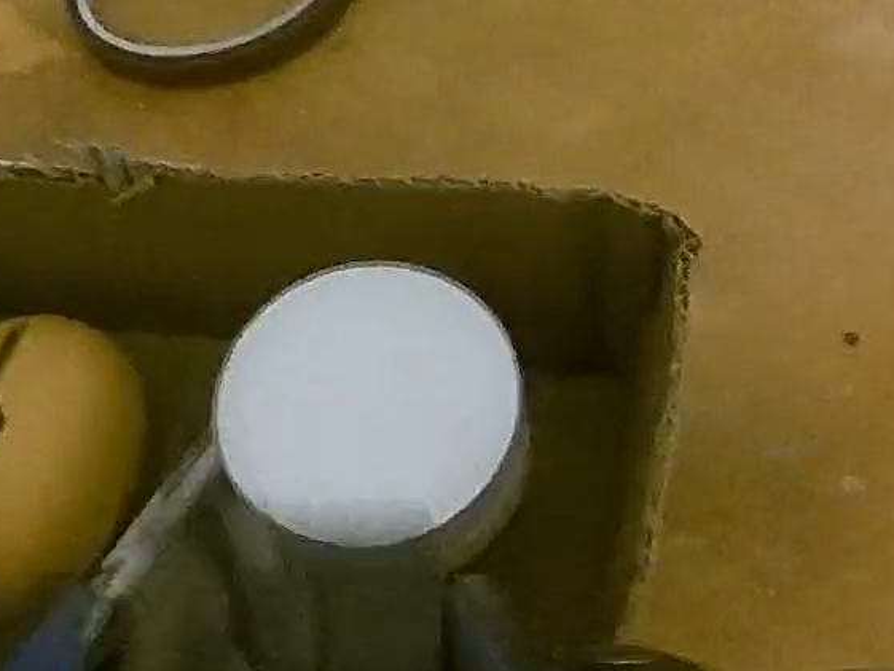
If the wrist turned the camera toward the yellow bank, would it be turning right or left?
Left

Would the yellow bank sit on the right once the photo is rotated through 180 degrees?
Yes

